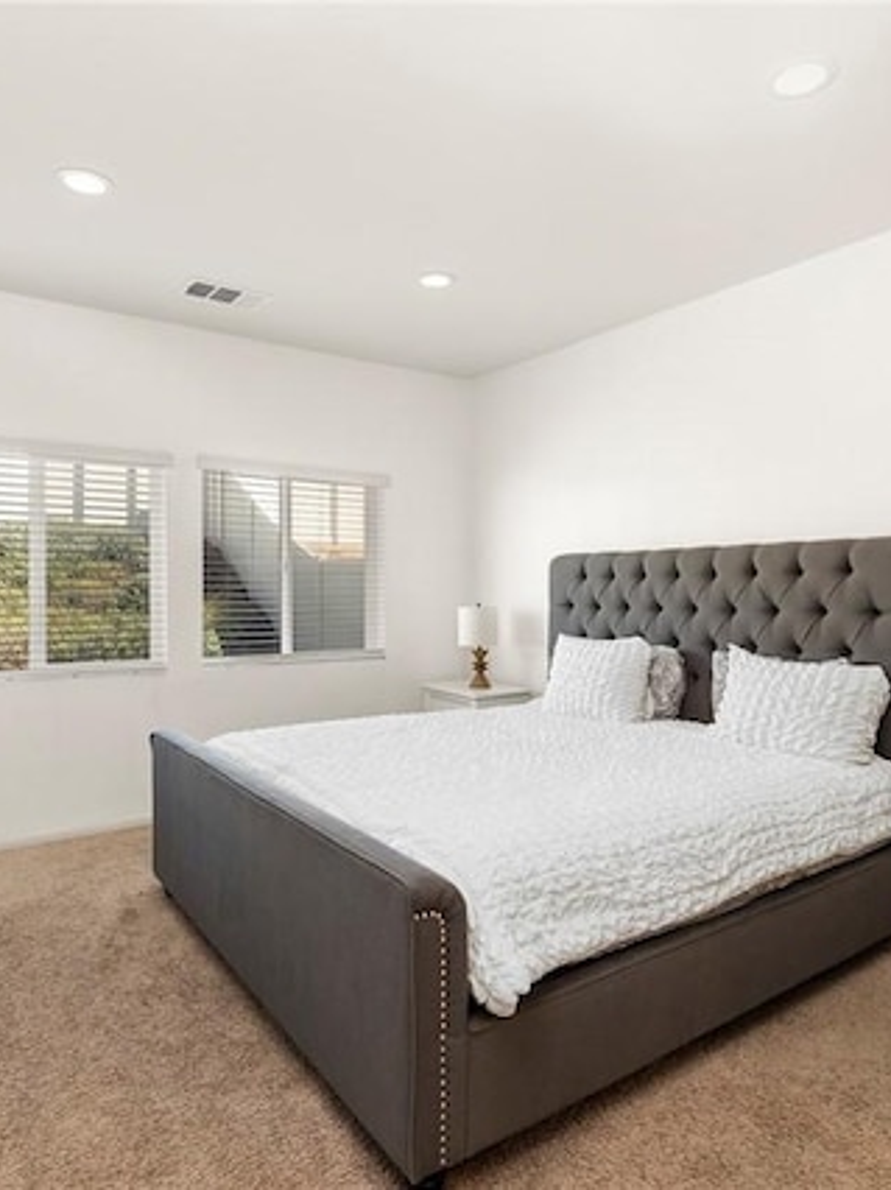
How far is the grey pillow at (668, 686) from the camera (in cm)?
360.2
